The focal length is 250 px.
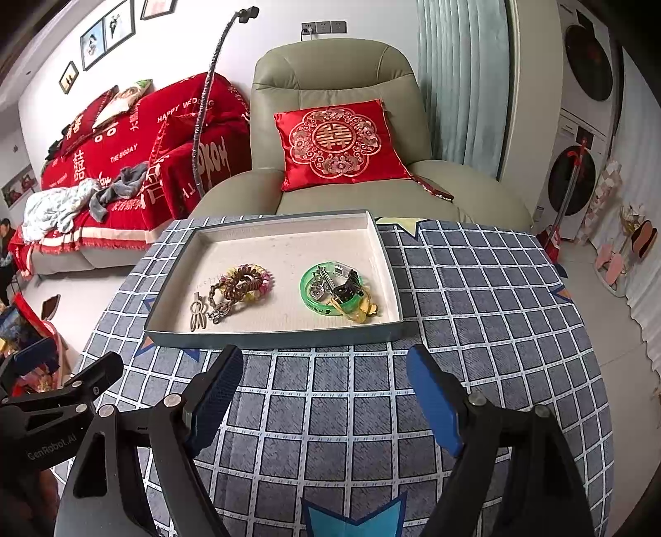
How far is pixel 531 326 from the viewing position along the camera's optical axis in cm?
24.2

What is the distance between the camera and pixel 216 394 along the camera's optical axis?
0.082 metres

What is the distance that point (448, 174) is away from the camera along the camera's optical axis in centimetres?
72.3

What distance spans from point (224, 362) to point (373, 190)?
688 mm

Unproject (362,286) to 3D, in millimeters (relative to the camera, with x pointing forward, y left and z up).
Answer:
(285, -44, -5)

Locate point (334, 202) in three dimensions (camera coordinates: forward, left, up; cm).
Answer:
(66.1, -2.8, 21.4)

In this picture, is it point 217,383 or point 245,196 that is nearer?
point 217,383

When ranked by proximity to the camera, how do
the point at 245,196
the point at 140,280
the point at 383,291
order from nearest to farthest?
the point at 383,291, the point at 140,280, the point at 245,196

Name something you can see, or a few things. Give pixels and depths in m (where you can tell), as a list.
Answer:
- tray (273,341): 0.244 m
- red-covered sofa (124,141)
- red cushion (339,143): 0.743 m
- green armchair (335,83): 0.823 m
- cloth (475,310): 0.272 m

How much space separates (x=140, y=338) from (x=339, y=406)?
0.272m

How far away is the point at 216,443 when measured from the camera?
187 millimetres

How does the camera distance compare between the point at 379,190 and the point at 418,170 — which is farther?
the point at 418,170

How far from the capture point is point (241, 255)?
1.215ft

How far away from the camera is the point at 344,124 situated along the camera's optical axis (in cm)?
75.3

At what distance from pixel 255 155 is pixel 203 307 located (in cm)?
89.1

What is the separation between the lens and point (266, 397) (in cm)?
22.1

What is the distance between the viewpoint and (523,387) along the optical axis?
0.192 metres

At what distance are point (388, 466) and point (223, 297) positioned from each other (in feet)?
0.880
